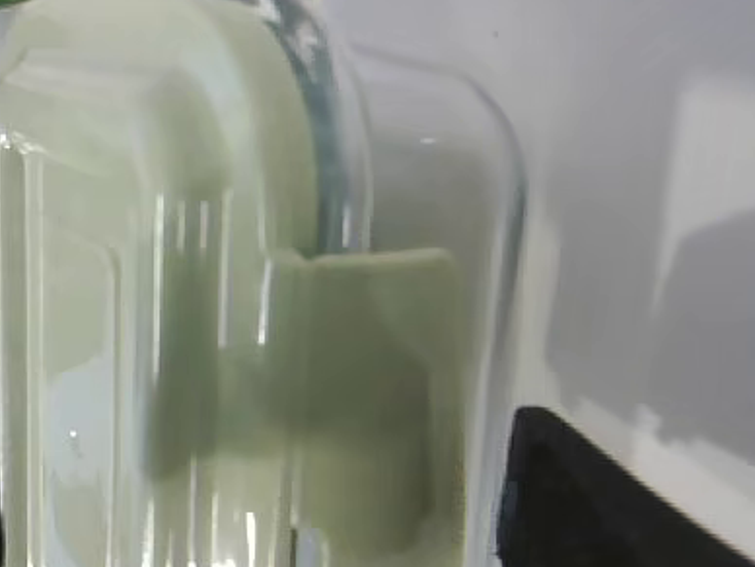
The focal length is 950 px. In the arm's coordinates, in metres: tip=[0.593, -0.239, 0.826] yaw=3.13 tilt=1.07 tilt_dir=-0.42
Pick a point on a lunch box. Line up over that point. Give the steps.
Lunch box: at (211, 328)
Spot straight below the gripper: (244, 475)
Gap right in the image ≈ 0.001 m
Gap up in the image ≈ 0.019 m
Image right, in the arm's axes = (cos(yaw), sin(yaw)) = (cos(3.13), sin(3.13)) = (-1.000, 0.012)
Image up, in the arm's axes = (-sin(yaw), cos(yaw)) = (-0.012, -1.000)
Move = gap right · image right + gap up · image up = 0.001 · (-1.000, 0.012) + 0.019 · (-0.012, -1.000) = (-0.001, -0.019) m
Target = tip + move = (0.593, -0.239) + (-0.001, -0.019) = (0.592, -0.258) m
Distance to move = √((-0.001)² + (-0.019)²) = 0.019 m
Lined up before moving (within 0.02 m)? 0.019 < 0.02, so yes
